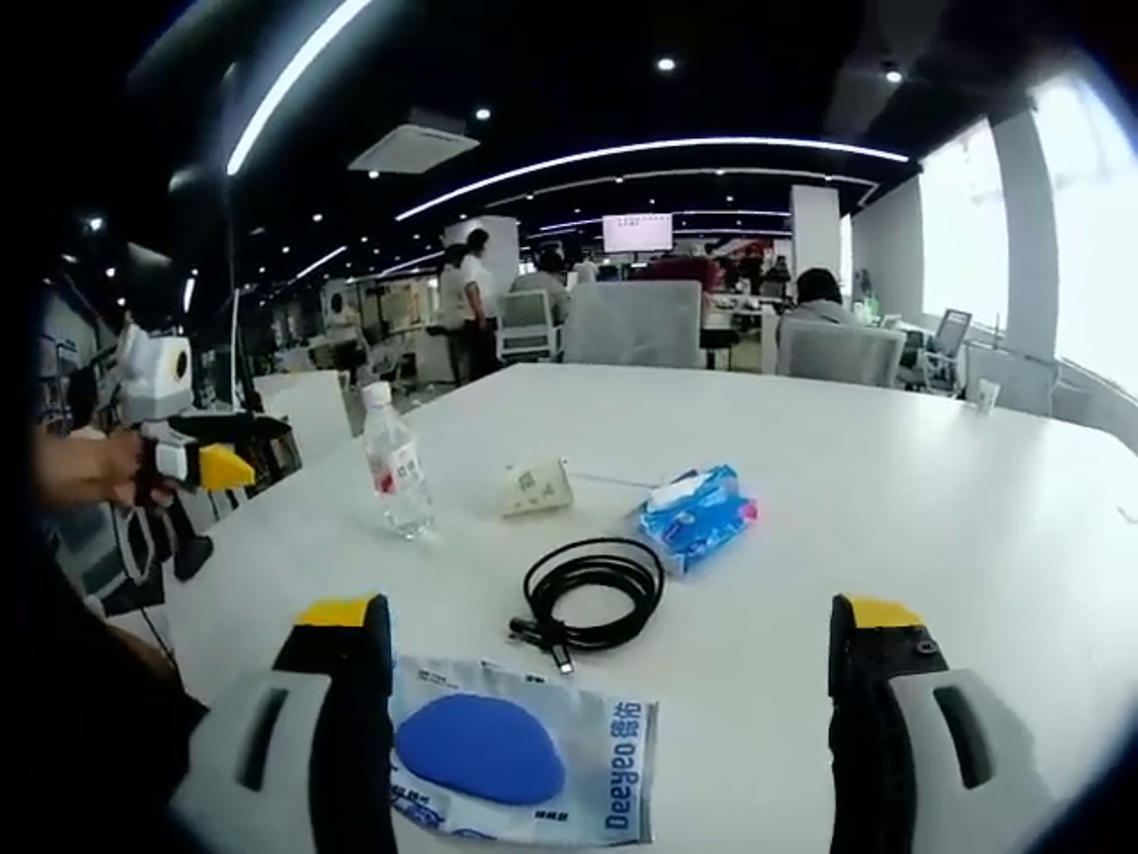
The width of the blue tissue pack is 3.2 inches.
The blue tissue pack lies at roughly 13.9 inches from the camera.
